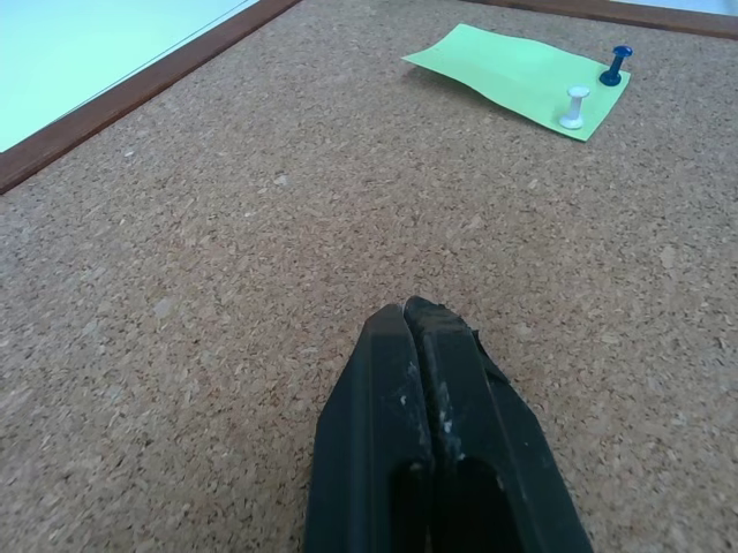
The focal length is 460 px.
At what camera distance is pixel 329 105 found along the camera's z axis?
0.557 ft

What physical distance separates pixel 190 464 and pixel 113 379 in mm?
29

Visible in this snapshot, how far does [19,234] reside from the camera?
134mm

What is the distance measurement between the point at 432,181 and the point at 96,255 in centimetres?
10.0

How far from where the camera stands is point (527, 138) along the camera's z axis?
15.1 centimetres

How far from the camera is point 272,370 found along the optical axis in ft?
0.332

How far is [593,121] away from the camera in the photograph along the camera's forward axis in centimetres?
15.4

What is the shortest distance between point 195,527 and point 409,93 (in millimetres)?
154

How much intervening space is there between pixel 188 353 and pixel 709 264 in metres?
0.130

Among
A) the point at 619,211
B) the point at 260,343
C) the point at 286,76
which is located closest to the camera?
the point at 260,343

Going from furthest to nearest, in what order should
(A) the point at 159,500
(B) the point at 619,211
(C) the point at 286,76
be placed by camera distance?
(C) the point at 286,76, (B) the point at 619,211, (A) the point at 159,500

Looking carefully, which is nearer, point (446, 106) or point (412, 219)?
point (412, 219)

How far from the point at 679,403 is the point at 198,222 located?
0.127m

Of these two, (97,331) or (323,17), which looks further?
(323,17)

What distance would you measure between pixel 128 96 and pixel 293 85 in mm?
66

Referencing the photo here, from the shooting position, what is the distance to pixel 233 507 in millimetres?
84

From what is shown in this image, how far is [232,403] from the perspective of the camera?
0.097 m

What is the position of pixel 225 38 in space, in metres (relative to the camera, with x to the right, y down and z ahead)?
(-0.067, -0.113, 0.211)

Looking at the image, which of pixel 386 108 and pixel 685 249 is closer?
pixel 685 249

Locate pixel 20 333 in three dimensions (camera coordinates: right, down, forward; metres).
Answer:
(-0.086, 0.013, 0.111)

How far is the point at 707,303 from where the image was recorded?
107mm

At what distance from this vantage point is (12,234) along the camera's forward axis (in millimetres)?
134

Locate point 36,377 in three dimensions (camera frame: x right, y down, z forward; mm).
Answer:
(-77, 23, 103)
